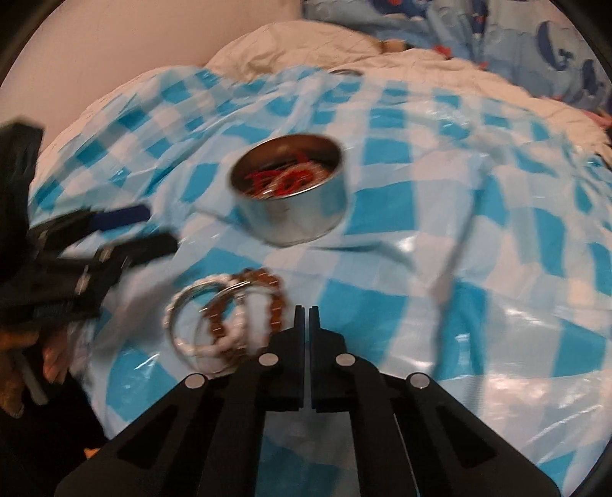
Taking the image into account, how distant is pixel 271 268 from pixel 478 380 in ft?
0.52

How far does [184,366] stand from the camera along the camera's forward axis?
12.2cm

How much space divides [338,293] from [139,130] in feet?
1.48

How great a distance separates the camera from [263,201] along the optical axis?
0.15 m

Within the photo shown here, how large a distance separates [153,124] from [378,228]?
1.471 feet

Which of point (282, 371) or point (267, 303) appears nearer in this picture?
point (282, 371)

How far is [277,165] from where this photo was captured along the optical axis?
21.9 cm

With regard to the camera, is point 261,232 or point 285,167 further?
point 285,167

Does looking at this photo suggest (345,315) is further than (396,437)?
Yes

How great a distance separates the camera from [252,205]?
6.32 inches

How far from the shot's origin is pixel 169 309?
14.4cm

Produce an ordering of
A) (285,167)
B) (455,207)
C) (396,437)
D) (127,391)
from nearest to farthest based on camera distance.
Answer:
(396,437), (127,391), (455,207), (285,167)

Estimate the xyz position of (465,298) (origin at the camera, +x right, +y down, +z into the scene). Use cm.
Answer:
(8.5, 2.2, 10.5)

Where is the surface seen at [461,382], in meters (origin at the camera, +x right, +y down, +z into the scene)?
(0.079, 0.065, 0.089)

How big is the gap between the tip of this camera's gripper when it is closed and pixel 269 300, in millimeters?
38

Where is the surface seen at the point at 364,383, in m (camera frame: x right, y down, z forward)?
(0.018, 0.040, 0.065)

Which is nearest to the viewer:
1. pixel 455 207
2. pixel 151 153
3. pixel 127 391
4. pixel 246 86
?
pixel 127 391

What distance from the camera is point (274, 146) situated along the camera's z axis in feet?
0.68

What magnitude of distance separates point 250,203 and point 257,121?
0.760ft

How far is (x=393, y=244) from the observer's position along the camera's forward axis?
0.508ft

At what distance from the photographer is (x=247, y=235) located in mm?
204

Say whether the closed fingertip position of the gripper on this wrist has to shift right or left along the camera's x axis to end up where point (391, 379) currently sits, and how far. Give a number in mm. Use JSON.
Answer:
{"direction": "right", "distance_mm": 29}

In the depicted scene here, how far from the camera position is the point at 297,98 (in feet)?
1.09

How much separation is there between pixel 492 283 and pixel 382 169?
157mm

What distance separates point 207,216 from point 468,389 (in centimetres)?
25.9

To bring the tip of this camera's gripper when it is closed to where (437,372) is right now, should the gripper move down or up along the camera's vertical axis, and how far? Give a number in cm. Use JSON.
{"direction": "down", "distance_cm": 2.5}

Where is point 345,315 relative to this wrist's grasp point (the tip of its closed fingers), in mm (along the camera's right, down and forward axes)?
(22, -1, 11)
